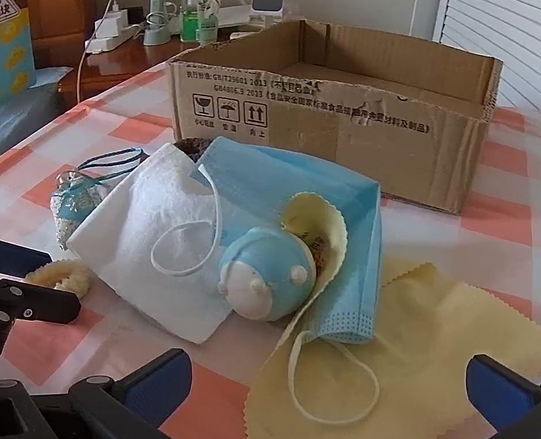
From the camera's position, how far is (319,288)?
199 millimetres

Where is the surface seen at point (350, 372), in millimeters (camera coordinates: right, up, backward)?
(35, -70, -184)

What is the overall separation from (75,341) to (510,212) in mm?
310

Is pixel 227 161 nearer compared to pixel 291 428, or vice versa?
pixel 291 428

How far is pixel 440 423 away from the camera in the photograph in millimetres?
145

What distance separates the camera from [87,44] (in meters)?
0.842

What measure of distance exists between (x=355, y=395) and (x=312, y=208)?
0.094 metres

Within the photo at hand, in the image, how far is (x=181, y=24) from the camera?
857mm

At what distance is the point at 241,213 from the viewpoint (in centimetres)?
21.3

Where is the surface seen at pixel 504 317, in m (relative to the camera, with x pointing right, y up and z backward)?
(0.109, -0.045, -0.175)

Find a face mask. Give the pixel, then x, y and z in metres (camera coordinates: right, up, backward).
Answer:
(345,265), at (0.036, -0.022, -0.205)

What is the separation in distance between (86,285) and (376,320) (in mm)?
166

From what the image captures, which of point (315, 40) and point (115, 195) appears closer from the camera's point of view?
point (115, 195)

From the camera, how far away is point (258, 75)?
0.977 ft

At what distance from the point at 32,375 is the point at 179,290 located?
94 millimetres

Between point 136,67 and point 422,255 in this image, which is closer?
point 422,255

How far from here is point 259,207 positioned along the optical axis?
0.215 m

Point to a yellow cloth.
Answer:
(460, 351)

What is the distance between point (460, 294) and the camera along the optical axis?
0.208 meters
